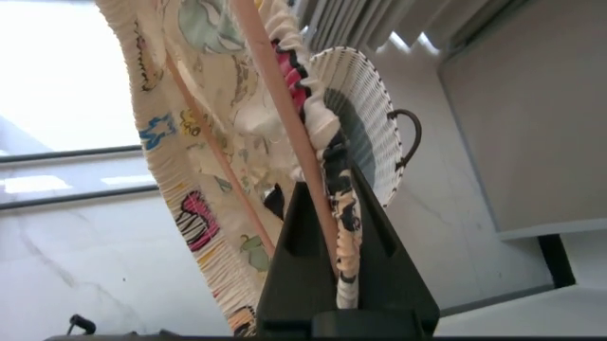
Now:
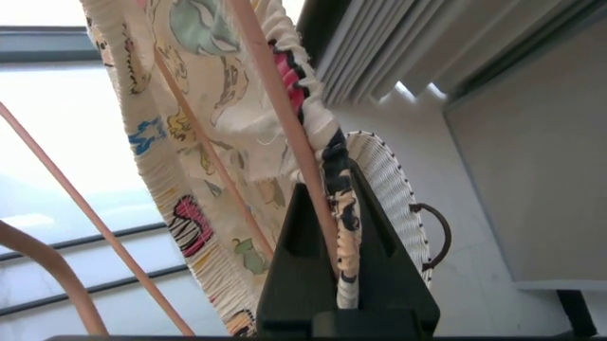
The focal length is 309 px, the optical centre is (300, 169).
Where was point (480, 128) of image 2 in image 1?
[471, 82]
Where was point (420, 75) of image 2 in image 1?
[413, 24]
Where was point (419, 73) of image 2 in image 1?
[411, 23]
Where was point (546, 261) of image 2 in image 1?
[529, 209]
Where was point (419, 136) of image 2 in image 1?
[412, 89]
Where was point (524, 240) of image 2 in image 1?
[509, 190]
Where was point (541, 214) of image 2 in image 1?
[525, 163]
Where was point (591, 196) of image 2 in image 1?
[572, 140]
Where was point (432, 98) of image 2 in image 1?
[426, 52]
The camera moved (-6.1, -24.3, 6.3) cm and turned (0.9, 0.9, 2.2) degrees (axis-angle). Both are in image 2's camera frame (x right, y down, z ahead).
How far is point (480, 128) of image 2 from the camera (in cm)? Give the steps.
In image 1: (471, 82)
Lens distortion: small
Without the rotation = (471, 82) rotated by (-0.9, -0.9, -2.2) degrees = (461, 82)
Parallax in y = 82 - 128 = -46 px
Pixels from centre = 82 - 169 = -87 px
Depth = (focal length · move down - pixels from centre · move ahead) / parallax = (309 · (-24.3) - (-87) · 6.3) / (-46) = (-7508.7 - (-548.1)) / (-46) = -6960.6 / (-46) = 151.3 cm
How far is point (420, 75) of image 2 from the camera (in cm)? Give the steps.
In image 1: (413, 24)
Lens distortion: small
Without the rotation = (413, 24) rotated by (-0.9, -0.9, -2.2) degrees = (401, 27)
Parallax in y = 27 - 75 = -48 px
Pixels from centre = 27 - 169 = -142 px
Depth = (focal length · move down - pixels from centre · move ahead) / parallax = (309 · (-24.3) - (-142) · 6.3) / (-48) = (-7508.7 - (-894.6)) / (-48) = -6614.1 / (-48) = 137.8 cm
